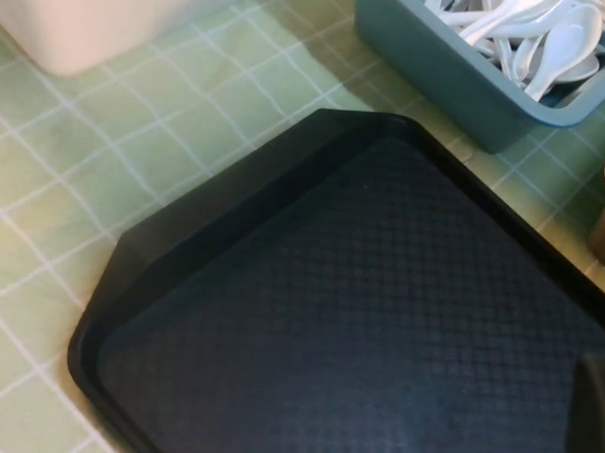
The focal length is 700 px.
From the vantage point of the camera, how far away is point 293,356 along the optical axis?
1.329 feet

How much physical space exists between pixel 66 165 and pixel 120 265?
83 millimetres

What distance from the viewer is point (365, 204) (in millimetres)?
465

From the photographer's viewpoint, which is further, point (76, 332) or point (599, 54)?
point (599, 54)

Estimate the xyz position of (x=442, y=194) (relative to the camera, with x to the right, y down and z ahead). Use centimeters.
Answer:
(9.6, -2.2, 47.6)

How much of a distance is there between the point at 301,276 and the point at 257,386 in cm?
7.3

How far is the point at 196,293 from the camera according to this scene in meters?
0.42

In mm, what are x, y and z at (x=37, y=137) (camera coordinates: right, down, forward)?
(-162, -55, 457)

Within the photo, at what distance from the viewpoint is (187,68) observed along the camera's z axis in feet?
1.65

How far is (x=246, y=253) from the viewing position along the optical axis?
0.44 m

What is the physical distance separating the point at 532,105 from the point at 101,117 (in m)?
0.28

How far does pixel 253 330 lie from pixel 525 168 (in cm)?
23.9

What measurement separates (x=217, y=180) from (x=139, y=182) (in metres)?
0.05

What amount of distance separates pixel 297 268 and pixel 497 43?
0.23 metres

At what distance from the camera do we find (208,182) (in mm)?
444

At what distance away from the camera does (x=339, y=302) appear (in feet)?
1.40

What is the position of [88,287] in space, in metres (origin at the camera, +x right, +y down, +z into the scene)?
(-0.119, 0.034, 0.413)

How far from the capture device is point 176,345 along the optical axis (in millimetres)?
401

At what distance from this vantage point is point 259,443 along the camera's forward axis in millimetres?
377
